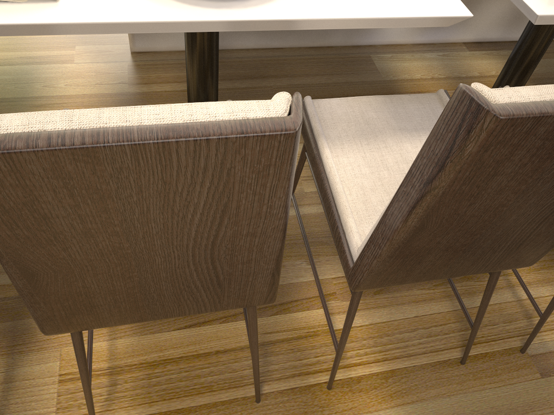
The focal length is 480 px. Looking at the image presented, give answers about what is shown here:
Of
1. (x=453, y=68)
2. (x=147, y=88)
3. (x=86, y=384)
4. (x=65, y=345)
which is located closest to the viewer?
(x=86, y=384)

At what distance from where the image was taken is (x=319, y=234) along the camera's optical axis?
152 centimetres

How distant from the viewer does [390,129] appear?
45.1 inches

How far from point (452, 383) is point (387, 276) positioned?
0.55 m

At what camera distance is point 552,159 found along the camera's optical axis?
639 mm

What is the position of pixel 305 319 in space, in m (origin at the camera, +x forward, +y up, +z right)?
(1.33, -0.36, 0.08)

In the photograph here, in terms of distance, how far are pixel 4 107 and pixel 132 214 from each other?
148 centimetres

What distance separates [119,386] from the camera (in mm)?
1162

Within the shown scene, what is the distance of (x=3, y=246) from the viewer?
0.56 metres

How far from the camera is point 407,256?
32.8 inches

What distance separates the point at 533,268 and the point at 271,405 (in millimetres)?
938

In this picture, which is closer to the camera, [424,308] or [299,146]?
[424,308]

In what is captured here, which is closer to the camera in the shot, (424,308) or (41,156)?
(41,156)

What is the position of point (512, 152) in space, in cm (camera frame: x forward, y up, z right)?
(60, 4, 30)

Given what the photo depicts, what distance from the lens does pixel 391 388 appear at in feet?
4.03

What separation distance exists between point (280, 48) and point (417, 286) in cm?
124

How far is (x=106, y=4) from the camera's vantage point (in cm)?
86

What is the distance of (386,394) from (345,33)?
61.5 inches

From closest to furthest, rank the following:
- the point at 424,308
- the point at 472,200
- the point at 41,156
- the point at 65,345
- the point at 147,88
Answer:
the point at 41,156
the point at 472,200
the point at 65,345
the point at 424,308
the point at 147,88

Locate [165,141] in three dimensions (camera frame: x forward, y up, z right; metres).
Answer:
(0.46, 0.04, -0.11)

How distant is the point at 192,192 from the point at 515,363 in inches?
46.0

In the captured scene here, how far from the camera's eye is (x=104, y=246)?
1.97 feet

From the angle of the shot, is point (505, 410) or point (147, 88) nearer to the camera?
point (505, 410)
